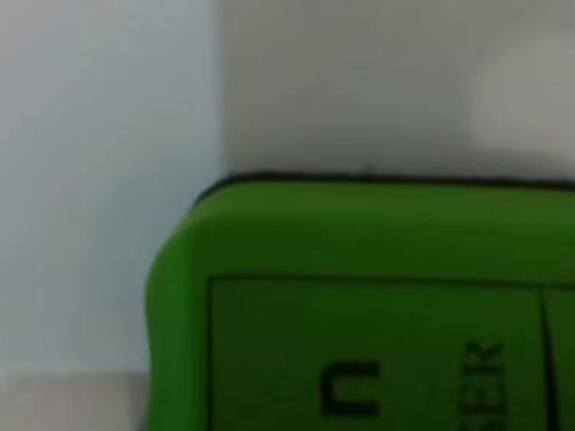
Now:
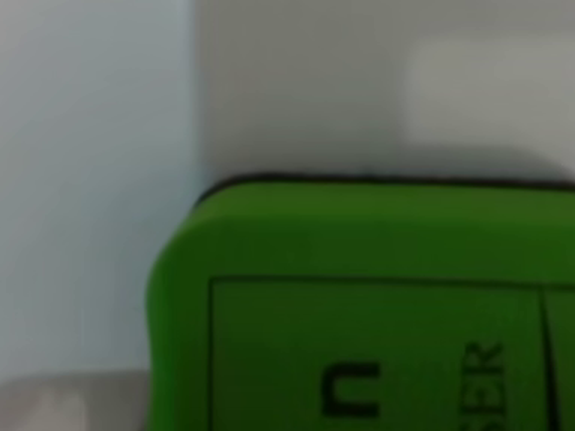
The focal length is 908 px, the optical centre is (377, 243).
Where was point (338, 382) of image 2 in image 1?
moved
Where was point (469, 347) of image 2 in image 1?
moved
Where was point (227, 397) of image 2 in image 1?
moved
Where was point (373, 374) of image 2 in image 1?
moved
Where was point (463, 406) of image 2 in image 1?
moved
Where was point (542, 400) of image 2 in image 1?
moved
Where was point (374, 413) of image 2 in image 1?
moved
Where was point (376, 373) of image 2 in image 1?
moved
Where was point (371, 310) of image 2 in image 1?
moved
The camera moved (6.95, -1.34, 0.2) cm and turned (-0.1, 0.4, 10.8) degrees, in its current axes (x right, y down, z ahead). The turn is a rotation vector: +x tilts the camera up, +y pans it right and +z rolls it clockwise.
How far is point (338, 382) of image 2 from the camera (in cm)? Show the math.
In image 1: it moved, so can't triangulate
Depth by eye ≈ 9.0 cm
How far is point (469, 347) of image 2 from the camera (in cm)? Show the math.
In image 1: it moved, so can't triangulate
Depth by eye ≈ 9.0 cm
